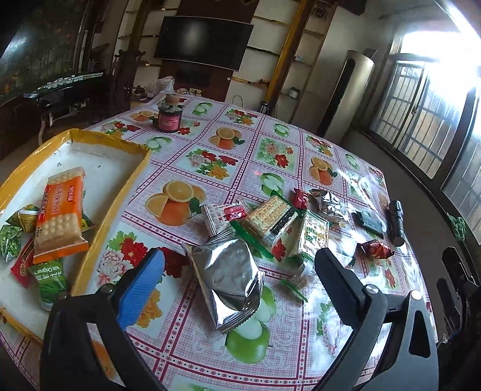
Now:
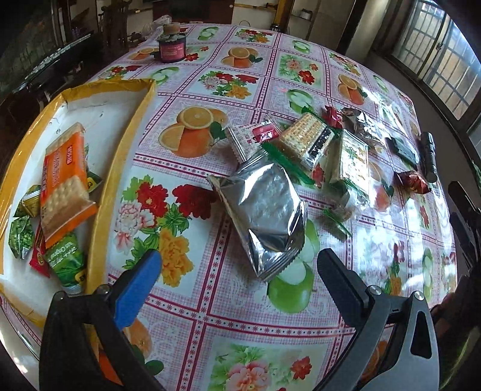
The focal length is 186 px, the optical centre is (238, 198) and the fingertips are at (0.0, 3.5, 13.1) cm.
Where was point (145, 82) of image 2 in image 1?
[141, 148]
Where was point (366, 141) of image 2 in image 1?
[328, 218]
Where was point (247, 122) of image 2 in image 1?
[222, 202]
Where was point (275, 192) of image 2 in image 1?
[237, 262]
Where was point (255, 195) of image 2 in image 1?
[220, 263]
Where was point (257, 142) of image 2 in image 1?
[227, 220]
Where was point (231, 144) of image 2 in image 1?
[204, 220]
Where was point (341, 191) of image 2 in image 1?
[298, 263]
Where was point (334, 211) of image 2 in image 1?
[290, 280]
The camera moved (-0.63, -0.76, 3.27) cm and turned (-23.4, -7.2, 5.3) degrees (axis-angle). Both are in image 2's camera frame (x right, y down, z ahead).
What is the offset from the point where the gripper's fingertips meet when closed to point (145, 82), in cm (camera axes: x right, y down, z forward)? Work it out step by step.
In image 1: (141, 148)
Lens distortion: too large to triangulate
Estimated depth ~ 18.9 cm
Right of the camera ~ -12.5 cm
Down from the camera ~ -15.5 cm
From the fingertips = (right, down, depth) - fingertips = (-12.5, -15.5, 18.9) - (0.0, 3.5, 13.1) = (-12.5, -19.0, 5.8) cm
Would closing now pinch that exact spot? no
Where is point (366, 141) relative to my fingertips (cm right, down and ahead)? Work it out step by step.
In image 1: (328, 218)
Lens distortion: too large to triangulate
Estimated depth ~ 22.8 cm
Right of the camera ~ 19.8 cm
Down from the camera ~ -8.8 cm
From the fingertips = (right, down, depth) - fingertips = (19.8, -8.8, 22.8) - (0.0, 3.5, 13.1) = (19.8, -12.3, 9.7) cm
Would closing now pinch that exact spot? no
